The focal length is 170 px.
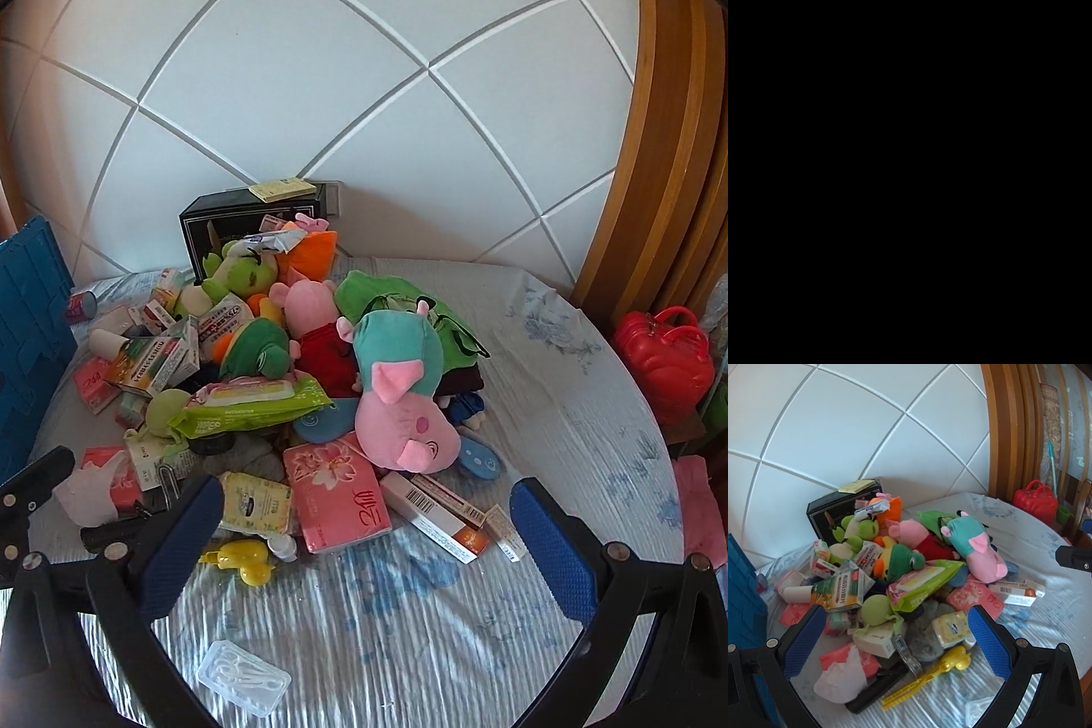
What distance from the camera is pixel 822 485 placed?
59.4 cm

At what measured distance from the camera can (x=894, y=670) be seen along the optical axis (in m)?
0.265

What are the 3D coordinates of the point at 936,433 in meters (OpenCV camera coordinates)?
(0.127, -0.509, 0.661)

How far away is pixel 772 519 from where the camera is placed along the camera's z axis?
21.77 inches

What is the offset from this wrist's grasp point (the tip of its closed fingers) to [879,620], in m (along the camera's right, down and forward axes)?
(-0.045, 0.092, 0.162)

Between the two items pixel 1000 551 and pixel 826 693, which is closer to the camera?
pixel 826 693

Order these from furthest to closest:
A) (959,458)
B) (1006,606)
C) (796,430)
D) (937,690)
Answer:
(959,458) > (796,430) > (1006,606) > (937,690)

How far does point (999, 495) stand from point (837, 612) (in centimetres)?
97.7

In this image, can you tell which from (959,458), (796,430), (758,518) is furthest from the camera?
(959,458)

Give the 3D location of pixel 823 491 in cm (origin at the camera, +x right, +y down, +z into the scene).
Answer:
(-34.1, -22.4, 60.9)

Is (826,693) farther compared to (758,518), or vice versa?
(758,518)

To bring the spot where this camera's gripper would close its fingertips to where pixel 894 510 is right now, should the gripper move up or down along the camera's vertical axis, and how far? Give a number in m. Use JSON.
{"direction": "up", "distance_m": 0.150}

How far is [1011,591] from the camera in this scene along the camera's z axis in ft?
1.169

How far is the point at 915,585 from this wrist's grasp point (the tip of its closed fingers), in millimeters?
181

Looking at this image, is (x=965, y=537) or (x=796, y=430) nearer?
(x=965, y=537)

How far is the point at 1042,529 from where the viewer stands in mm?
579

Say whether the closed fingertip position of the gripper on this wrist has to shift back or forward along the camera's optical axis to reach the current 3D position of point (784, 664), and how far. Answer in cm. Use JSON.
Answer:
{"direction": "back", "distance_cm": 7.8}

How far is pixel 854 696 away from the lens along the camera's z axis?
22.0 centimetres

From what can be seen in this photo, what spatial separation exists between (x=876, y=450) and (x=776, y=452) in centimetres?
40.2

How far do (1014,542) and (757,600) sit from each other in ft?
2.770

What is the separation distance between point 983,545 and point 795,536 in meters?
0.726

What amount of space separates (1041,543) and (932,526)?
444mm

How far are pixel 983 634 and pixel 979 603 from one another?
271mm

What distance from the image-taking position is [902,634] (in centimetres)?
29.2

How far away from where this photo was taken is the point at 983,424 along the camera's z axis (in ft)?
2.315

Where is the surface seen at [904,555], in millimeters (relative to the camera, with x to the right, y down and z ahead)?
(-12, 20, 389)

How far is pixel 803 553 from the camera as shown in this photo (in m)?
0.632
